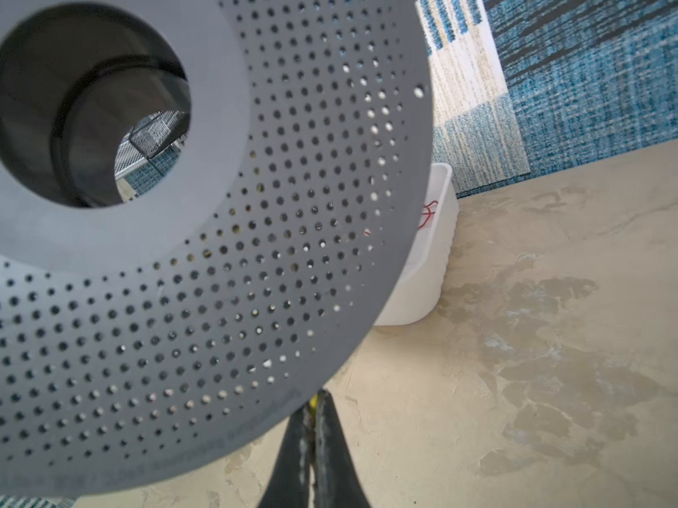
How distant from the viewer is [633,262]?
0.840 feet

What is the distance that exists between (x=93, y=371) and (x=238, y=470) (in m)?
0.31

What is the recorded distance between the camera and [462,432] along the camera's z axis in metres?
0.23

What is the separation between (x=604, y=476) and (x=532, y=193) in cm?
28.8

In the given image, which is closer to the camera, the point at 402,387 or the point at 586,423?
the point at 586,423

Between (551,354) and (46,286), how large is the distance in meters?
0.30

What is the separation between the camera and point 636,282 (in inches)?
9.62

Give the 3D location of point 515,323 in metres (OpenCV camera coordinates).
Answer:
(0.153, 0.057, 0.269)

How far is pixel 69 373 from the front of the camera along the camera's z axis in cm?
6.2

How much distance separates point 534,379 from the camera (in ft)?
0.75

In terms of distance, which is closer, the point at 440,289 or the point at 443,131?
the point at 440,289

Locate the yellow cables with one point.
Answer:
(311,402)

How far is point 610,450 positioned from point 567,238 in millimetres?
184

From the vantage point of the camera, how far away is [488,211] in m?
0.40

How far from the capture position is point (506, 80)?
37.8 centimetres

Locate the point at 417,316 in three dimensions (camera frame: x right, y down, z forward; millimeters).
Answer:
(82, 63, 319)

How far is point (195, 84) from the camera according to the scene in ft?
0.23

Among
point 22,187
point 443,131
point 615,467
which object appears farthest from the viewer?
point 443,131
